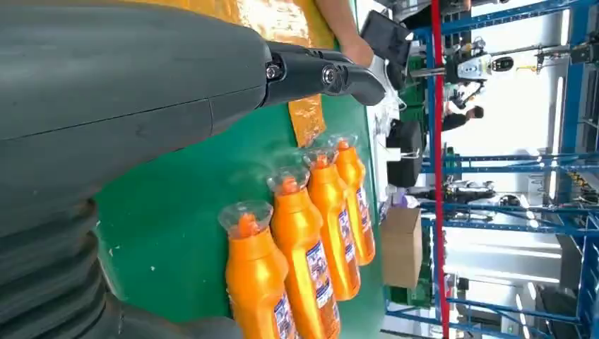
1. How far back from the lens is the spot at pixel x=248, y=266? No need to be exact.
~13 inches
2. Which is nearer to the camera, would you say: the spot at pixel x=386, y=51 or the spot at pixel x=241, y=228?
The spot at pixel x=241, y=228
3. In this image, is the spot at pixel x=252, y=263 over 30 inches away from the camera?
Nope
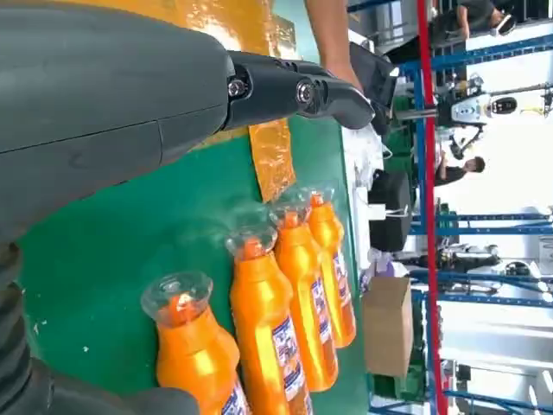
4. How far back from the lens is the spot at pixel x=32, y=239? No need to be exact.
~10 inches
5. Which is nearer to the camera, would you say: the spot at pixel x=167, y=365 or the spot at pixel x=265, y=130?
The spot at pixel x=167, y=365
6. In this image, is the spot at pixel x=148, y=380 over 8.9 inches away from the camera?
Yep
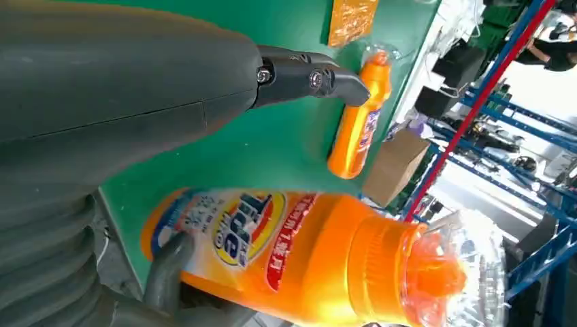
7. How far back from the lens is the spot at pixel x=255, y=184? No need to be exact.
~20 inches
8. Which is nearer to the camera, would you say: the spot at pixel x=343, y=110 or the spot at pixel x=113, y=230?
The spot at pixel x=113, y=230
